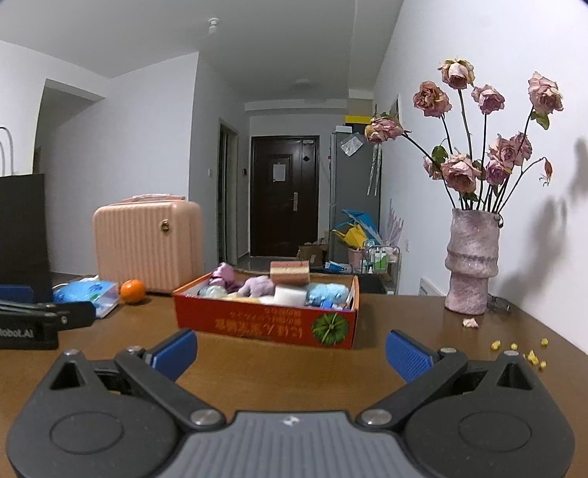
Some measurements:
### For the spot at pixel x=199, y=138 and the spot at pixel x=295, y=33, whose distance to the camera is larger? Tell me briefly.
The spot at pixel x=199, y=138.

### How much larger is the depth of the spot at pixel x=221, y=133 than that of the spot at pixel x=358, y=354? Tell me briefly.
Just about 3.40 m.

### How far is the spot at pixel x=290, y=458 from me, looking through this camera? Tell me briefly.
0.04 m, roughly.

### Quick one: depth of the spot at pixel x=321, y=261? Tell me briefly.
Maybe 4.47 m.

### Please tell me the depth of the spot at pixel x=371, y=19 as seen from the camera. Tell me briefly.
1.90 m.

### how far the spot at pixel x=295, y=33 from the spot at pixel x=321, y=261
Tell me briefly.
It's about 3.22 m.

